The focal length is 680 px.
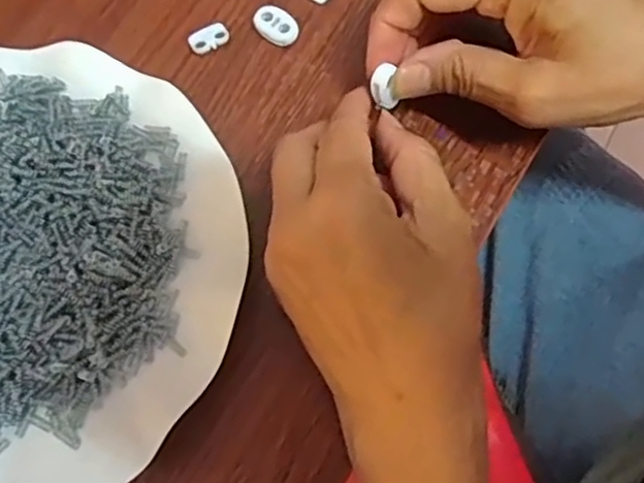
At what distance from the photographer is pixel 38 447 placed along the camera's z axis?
0.831 feet

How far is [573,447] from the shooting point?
1.346 ft

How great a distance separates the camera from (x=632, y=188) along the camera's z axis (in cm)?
43.3

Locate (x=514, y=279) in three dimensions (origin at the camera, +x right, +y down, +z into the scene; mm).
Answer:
(122, 24, 431)

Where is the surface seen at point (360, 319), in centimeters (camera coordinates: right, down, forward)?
(1.3, 2.7, 23.3)

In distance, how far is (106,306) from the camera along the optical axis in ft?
0.88

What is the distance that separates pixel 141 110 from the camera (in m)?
0.29

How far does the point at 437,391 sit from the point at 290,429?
0.224 ft

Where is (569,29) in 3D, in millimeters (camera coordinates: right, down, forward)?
(89, -77, 242)

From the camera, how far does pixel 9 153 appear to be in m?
0.28

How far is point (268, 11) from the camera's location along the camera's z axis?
0.32 metres

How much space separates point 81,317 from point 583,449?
30.1 centimetres

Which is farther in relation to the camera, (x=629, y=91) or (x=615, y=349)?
(x=615, y=349)

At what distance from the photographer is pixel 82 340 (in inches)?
10.39

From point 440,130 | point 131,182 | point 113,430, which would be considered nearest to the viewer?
point 113,430

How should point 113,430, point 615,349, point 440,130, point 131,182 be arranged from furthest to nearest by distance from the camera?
point 615,349
point 440,130
point 131,182
point 113,430

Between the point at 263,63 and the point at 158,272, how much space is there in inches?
4.48

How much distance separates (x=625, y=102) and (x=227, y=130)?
0.17 m

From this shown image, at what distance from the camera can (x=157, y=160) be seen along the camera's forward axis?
284 millimetres

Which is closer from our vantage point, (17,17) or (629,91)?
(629,91)

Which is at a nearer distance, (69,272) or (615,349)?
(69,272)

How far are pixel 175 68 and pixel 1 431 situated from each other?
17.0 centimetres

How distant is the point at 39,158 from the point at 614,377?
0.34m
